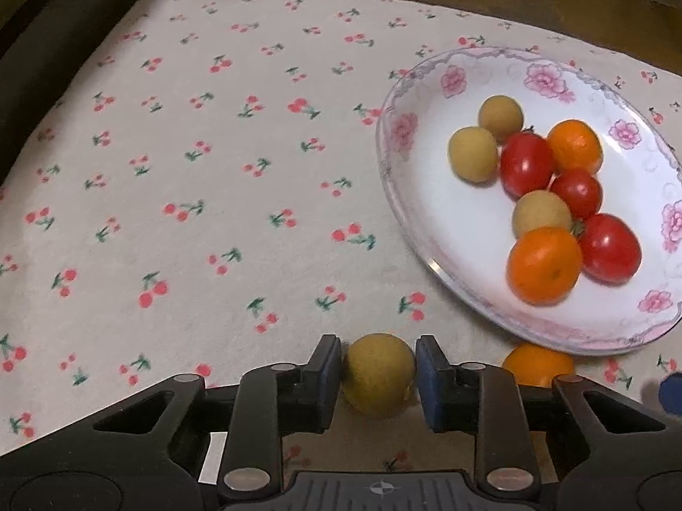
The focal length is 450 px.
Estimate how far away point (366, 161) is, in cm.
23.4
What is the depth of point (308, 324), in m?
0.187
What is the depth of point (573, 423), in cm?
7.7
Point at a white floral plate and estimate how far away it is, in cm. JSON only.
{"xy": [457, 225], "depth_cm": 21.3}
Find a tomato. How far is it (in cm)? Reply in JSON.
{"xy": [609, 244], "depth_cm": 19.4}
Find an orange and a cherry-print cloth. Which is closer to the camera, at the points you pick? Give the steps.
Orange: at (543, 268), depth ≈ 18.0 cm
Cherry-print cloth: at (191, 214), depth ≈ 20.1 cm
Comparison: 18.0 < 20.1
Answer: orange
